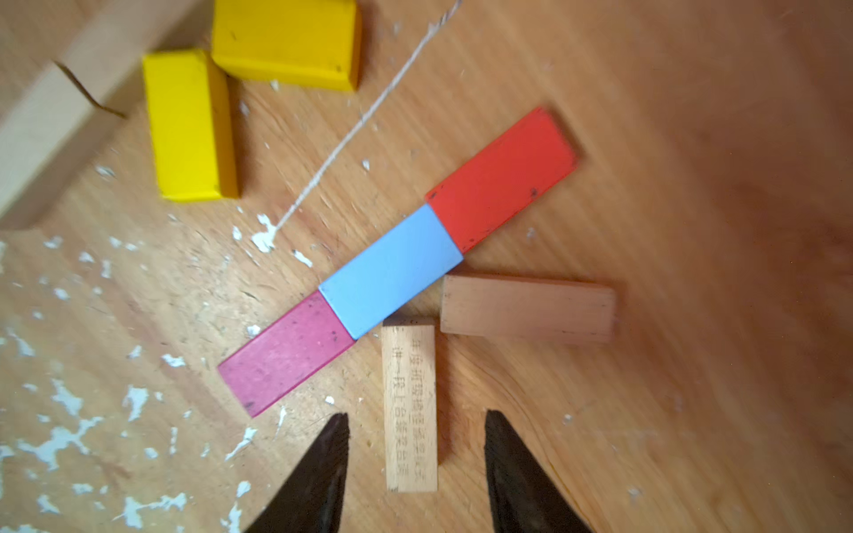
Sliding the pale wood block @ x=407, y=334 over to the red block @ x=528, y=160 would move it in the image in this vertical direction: up.
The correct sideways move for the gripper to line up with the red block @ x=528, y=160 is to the right.
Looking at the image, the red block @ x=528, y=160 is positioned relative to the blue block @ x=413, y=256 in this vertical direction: up.
